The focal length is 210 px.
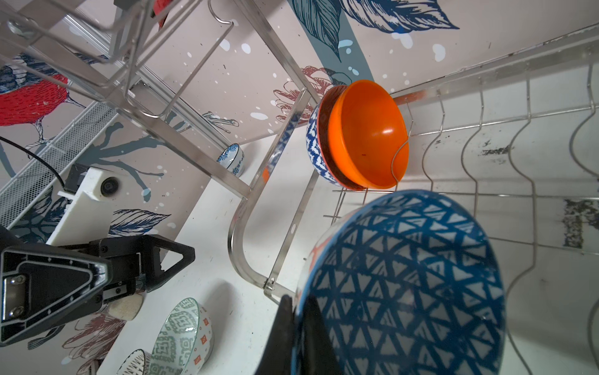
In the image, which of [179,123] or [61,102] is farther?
[179,123]

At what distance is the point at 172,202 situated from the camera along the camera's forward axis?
0.74 meters

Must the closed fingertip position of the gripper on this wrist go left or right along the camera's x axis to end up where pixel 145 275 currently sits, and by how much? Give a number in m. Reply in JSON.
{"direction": "left", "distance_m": 0.192}

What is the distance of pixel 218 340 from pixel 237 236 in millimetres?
247

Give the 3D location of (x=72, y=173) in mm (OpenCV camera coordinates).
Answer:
(-246, -11, 228)

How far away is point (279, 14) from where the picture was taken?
406 millimetres

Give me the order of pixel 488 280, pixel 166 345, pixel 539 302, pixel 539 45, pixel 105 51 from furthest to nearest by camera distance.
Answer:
1. pixel 105 51
2. pixel 166 345
3. pixel 539 45
4. pixel 539 302
5. pixel 488 280

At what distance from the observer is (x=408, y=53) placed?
368mm

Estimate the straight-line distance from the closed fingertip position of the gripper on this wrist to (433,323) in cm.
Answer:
8.7

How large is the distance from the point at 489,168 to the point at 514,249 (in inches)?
3.41

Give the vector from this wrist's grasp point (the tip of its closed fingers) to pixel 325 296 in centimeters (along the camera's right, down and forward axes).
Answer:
(1.5, 0.4, 1.5)

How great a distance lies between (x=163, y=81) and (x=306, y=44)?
540 mm

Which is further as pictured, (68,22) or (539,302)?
(68,22)

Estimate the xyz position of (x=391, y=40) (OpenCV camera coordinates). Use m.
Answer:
(0.161, -0.234, 0.365)

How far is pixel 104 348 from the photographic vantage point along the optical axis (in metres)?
0.61

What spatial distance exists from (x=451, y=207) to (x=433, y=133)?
23.4 cm

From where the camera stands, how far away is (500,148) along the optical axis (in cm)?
23.7

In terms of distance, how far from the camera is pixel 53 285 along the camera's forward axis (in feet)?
0.51

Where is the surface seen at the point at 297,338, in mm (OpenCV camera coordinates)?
(0, 49, 71)

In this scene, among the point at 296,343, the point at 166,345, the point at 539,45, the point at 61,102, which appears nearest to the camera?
the point at 296,343

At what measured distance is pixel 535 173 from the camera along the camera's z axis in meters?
0.21

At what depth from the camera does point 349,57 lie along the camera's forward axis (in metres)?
0.42

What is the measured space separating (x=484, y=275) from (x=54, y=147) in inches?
32.82

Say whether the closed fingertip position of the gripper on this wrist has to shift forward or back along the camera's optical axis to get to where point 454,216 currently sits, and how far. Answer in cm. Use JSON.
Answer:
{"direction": "forward", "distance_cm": 1.8}

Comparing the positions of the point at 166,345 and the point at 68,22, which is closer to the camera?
the point at 166,345

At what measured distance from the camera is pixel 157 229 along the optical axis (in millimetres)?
709

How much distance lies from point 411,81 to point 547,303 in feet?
1.18
